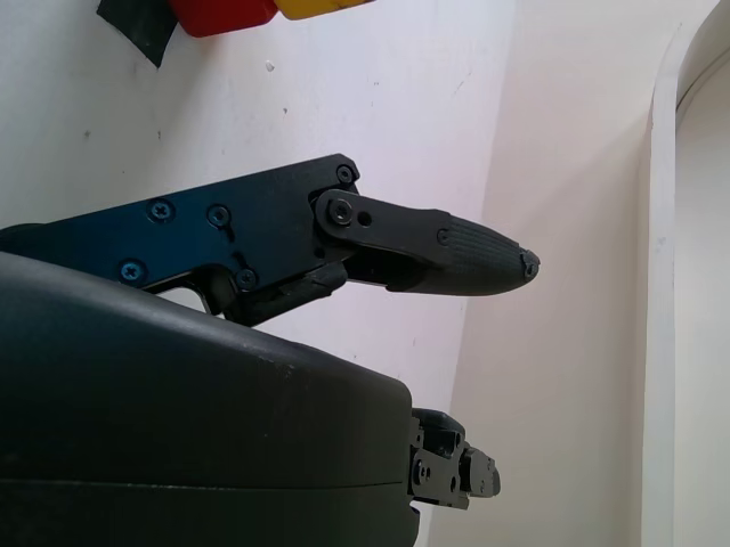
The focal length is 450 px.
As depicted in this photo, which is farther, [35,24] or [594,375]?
[594,375]

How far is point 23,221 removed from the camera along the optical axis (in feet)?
0.503

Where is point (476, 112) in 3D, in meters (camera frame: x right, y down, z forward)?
(0.157, -0.252, 0.692)

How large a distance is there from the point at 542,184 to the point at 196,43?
2.551 ft

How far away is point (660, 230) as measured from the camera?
747 millimetres

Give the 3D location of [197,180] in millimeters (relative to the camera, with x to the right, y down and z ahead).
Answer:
(-88, -47, 222)

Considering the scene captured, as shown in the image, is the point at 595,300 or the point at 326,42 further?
the point at 595,300

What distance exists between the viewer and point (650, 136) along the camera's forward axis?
2.584 ft

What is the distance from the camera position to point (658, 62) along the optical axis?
34.88 inches

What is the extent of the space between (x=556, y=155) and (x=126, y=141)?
84.9cm

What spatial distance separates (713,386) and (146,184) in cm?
90.9

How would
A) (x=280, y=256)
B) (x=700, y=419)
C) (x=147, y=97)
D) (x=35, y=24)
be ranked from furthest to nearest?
(x=700, y=419) > (x=147, y=97) > (x=35, y=24) > (x=280, y=256)

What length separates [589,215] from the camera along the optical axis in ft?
2.797

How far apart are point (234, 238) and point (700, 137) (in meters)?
1.068

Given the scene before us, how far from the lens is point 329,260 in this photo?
9.3cm

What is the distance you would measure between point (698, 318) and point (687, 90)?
46.1cm

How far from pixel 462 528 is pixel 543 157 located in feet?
2.318

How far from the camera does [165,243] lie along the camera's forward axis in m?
0.077

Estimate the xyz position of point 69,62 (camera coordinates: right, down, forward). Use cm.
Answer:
(-11.3, -7.9, 16.4)

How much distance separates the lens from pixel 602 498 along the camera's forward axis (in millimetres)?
755

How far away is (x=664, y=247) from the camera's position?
2.431 feet

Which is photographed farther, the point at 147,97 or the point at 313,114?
the point at 313,114

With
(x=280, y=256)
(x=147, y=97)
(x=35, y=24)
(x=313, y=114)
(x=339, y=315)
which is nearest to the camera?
(x=280, y=256)
